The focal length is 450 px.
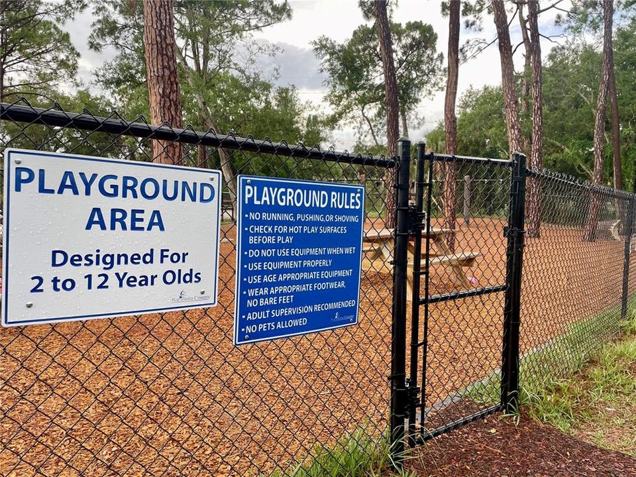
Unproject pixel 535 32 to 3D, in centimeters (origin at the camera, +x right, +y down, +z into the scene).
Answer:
(692, -656, 1444)

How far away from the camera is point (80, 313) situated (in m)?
1.42

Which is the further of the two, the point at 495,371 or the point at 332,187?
the point at 495,371

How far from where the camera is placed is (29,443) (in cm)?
256

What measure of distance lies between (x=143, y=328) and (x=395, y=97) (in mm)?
8886

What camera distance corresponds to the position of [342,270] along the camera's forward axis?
2139 mm

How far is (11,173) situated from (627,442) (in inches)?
139

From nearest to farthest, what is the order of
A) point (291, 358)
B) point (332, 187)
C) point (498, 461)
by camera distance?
point (332, 187) → point (498, 461) → point (291, 358)

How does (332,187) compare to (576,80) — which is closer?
(332,187)

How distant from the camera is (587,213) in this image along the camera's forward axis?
5.39 metres

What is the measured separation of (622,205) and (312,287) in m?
4.91

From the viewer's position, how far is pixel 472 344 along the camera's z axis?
15.2 ft

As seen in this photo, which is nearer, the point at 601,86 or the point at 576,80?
the point at 601,86

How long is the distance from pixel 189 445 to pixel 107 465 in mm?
441

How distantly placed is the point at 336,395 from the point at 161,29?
457cm

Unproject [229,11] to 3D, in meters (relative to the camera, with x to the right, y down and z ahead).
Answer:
(-3.07, -7.87, 15.77)

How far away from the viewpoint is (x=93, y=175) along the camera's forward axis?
4.64 ft

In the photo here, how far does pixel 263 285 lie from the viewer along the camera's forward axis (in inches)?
73.5

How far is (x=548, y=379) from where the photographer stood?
347 cm

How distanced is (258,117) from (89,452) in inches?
729

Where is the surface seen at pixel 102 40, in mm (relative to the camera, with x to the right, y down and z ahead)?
(-7536, -6934, 15875)

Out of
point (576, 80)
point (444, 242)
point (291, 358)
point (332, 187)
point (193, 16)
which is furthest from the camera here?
point (576, 80)

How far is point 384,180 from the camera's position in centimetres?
257
